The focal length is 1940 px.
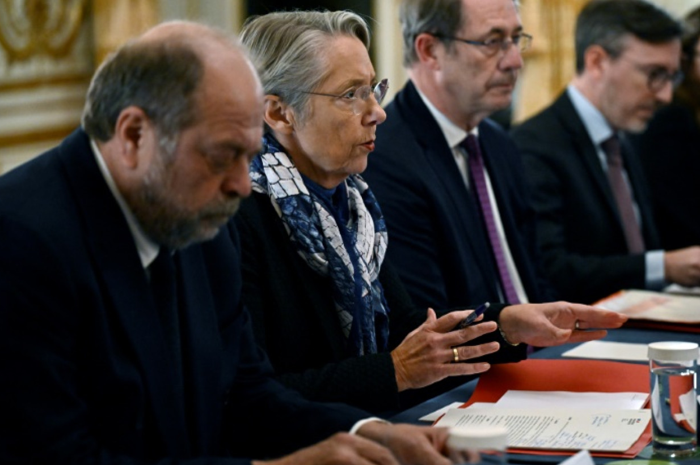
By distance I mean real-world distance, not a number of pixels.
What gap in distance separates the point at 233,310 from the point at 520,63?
331cm

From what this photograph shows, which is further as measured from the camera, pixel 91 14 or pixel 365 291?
pixel 91 14

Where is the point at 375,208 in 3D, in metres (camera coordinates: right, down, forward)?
(0.06, -0.06, 4.95)

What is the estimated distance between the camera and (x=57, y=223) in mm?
3045

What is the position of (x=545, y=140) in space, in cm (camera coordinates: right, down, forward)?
(78, -37, 774)

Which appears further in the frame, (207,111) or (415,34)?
(415,34)

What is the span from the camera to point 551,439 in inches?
142

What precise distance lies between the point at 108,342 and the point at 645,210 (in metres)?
5.25

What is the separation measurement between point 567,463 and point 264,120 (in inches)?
72.3

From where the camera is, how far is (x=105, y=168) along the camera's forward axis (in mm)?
3191

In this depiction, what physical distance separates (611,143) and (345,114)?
365 cm

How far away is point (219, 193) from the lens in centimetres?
318

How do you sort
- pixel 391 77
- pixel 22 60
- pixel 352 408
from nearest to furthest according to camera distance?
1. pixel 352 408
2. pixel 22 60
3. pixel 391 77

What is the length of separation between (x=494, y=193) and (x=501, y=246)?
235 mm

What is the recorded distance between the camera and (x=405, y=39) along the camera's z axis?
6.82 metres

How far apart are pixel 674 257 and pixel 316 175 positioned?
2.54 meters

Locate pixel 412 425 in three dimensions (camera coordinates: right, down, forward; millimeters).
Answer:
(114, 355, 3572)

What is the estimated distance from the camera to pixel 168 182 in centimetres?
310

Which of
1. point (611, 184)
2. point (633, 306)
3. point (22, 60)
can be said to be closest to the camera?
point (633, 306)

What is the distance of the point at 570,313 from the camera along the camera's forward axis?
4.47 metres

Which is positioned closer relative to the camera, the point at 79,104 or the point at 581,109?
the point at 581,109

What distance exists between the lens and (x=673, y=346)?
357 centimetres

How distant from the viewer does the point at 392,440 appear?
10.5 feet
